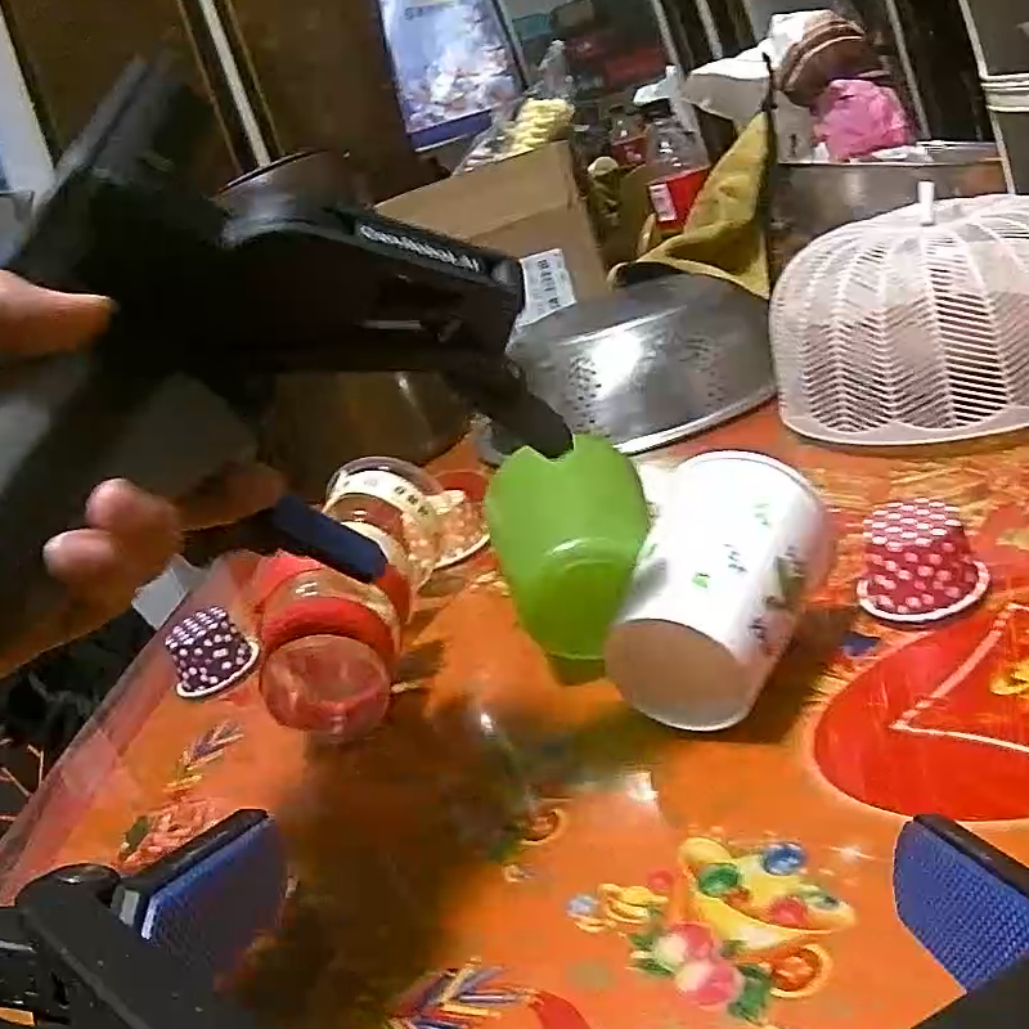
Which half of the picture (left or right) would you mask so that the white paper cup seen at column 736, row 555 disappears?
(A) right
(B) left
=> (A) right
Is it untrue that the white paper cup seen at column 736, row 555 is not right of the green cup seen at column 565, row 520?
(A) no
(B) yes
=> (B) yes
